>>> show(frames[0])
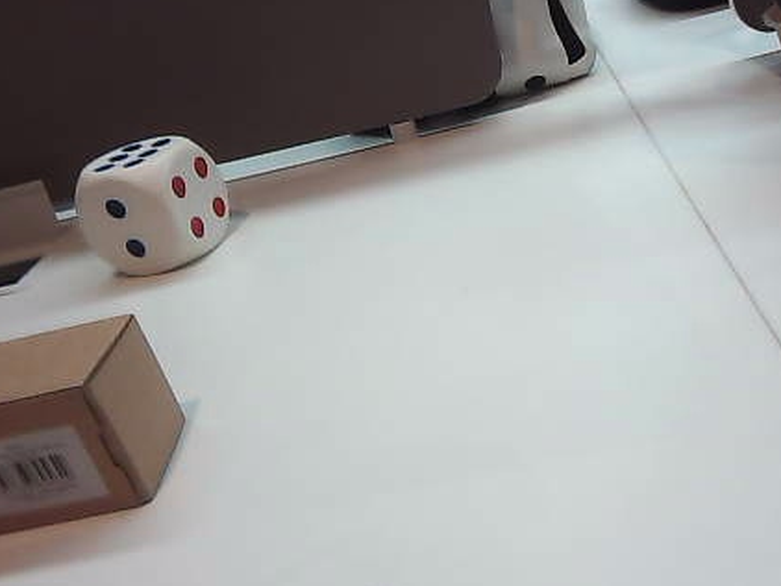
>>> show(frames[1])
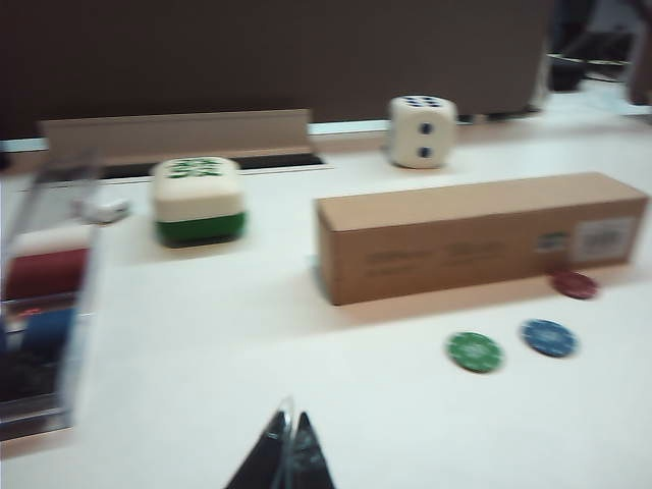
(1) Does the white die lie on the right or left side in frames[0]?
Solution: left
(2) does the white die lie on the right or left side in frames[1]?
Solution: right
